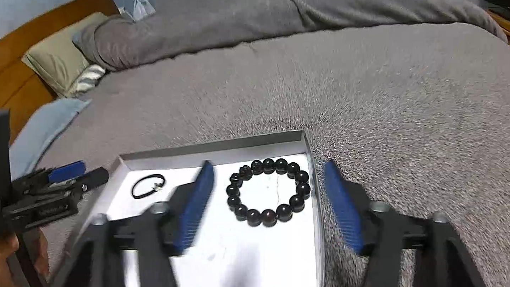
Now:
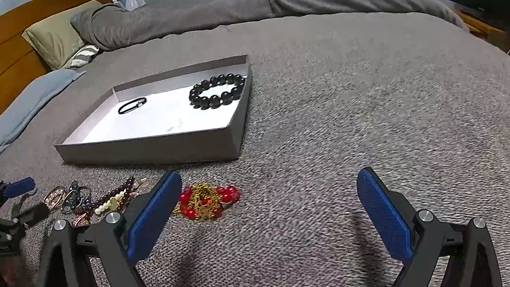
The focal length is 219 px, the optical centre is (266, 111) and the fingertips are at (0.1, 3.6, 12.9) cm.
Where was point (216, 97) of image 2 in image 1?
[271, 213]
